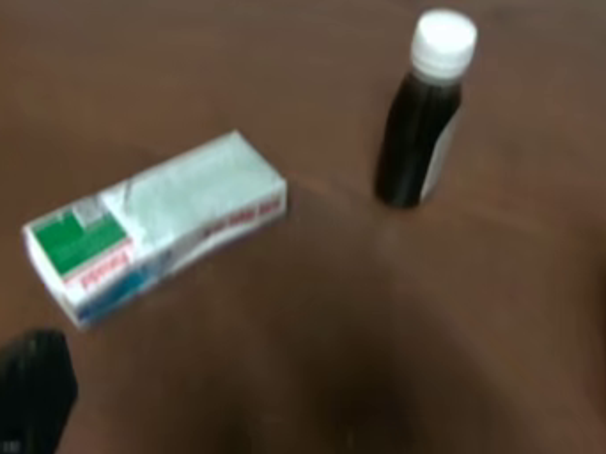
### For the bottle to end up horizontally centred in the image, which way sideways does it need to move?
left

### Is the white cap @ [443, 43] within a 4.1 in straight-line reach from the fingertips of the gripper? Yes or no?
No.

